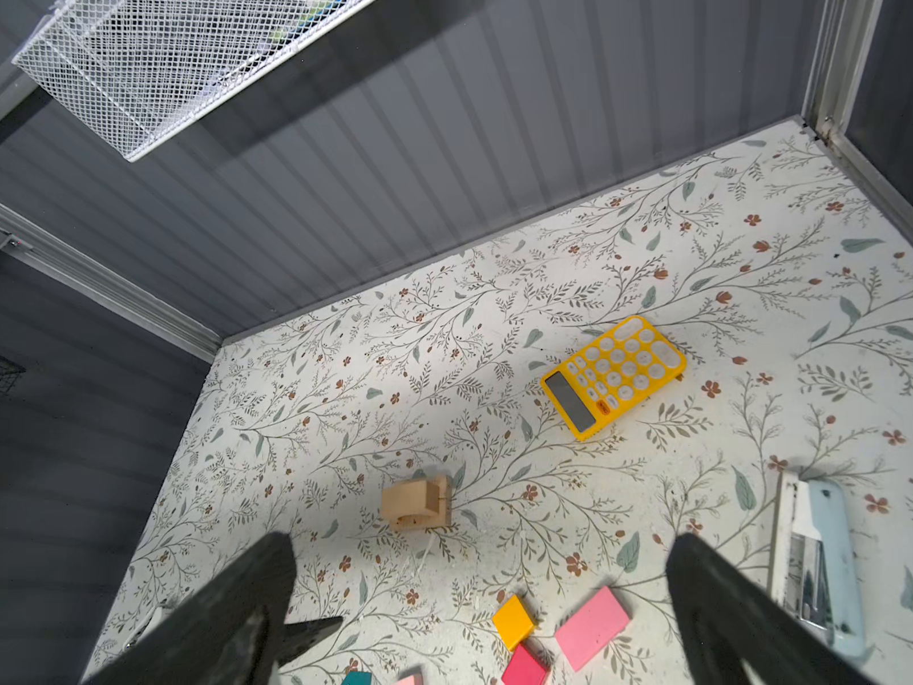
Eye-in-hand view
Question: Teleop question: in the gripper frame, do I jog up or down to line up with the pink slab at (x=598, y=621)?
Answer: down

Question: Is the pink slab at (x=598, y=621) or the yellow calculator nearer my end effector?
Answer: the pink slab

